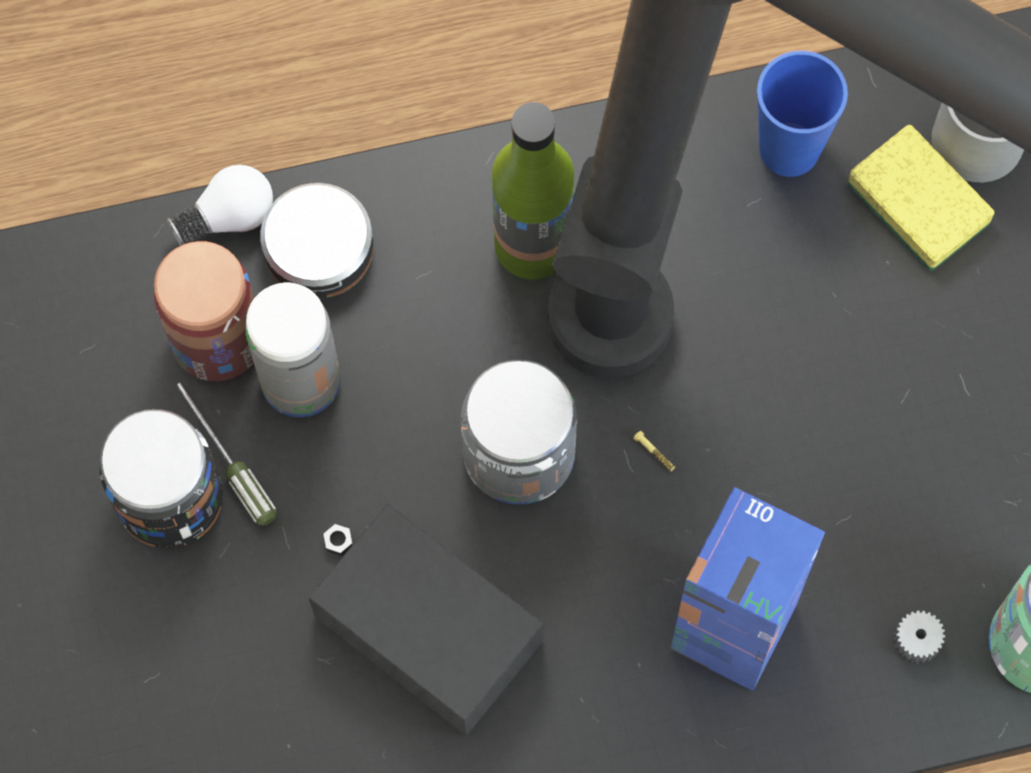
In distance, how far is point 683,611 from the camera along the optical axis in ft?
6.195

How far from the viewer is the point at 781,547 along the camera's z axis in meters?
1.814

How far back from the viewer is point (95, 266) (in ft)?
6.900

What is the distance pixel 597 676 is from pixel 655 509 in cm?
13.5

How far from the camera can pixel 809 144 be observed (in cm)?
204.9

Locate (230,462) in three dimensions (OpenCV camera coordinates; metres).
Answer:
(-0.214, 0.057, 2.042)

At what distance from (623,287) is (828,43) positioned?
4.439 feet

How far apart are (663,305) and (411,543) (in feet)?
0.882

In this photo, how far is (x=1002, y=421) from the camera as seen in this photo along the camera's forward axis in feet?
6.759

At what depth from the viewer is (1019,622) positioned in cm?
188.9

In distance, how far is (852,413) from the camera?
2.063 m

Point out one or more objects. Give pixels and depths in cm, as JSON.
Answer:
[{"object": "jar", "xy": [205, 310], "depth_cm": 195.8}, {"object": "bolt", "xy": [653, 450], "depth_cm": 204.8}]

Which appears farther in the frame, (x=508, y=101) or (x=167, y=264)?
(x=508, y=101)

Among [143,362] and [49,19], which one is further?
[49,19]

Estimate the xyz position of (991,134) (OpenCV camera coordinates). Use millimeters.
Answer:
(373, -198, 2130)

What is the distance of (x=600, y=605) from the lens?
2017mm

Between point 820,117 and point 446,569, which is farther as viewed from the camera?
point 820,117
